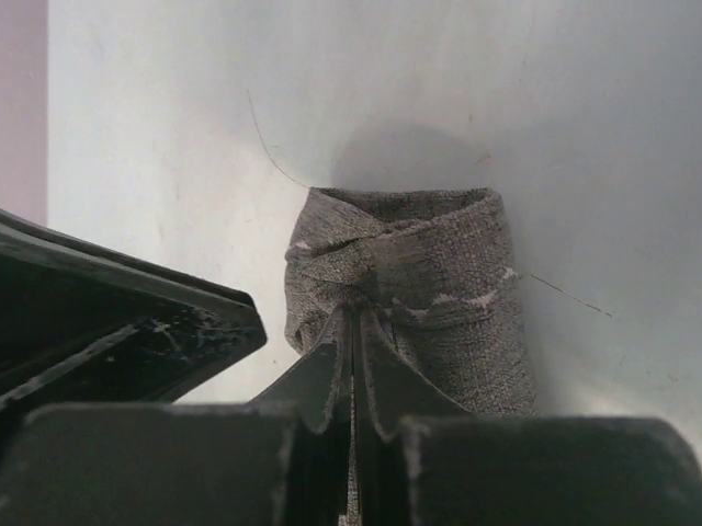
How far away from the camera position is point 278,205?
20.5cm

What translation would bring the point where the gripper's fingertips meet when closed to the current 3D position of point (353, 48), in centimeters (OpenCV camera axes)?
(0.0, -9.3, 1.7)

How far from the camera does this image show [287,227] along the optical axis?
0.202 metres

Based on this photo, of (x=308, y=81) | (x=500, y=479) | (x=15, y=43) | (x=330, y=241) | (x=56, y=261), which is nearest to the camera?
(x=500, y=479)

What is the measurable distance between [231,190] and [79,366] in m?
0.124

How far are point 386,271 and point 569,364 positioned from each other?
60mm

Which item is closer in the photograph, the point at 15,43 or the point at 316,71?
the point at 316,71

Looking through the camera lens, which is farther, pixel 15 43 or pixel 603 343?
pixel 15 43

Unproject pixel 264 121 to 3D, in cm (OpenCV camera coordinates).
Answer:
(-3.7, -6.1, 20.2)

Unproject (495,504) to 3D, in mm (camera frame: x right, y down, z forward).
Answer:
(9, 15, 29)

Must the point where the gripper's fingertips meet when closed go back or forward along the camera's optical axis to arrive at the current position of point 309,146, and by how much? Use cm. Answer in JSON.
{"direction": "forward", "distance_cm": 3.8}

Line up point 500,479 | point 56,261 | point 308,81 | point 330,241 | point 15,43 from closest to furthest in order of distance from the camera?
point 500,479, point 56,261, point 330,241, point 308,81, point 15,43

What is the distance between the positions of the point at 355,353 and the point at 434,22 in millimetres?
106

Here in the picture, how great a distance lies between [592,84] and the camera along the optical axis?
120 millimetres

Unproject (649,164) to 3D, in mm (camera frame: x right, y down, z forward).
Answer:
(74, -24, 115)

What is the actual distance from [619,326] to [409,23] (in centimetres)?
11.1

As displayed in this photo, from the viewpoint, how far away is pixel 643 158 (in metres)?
0.116

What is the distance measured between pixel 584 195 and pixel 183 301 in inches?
4.40

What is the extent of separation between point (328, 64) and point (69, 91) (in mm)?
242

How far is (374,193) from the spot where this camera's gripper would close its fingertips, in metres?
0.045

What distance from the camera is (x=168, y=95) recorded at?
247 millimetres

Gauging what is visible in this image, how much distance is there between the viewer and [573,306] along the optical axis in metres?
0.132

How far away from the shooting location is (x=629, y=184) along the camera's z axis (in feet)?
0.388

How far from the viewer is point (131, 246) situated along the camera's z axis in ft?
0.982

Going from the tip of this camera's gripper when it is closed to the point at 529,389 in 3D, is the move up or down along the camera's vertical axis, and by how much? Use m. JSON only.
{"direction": "down", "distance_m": 0.019}

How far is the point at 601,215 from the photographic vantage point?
124 mm
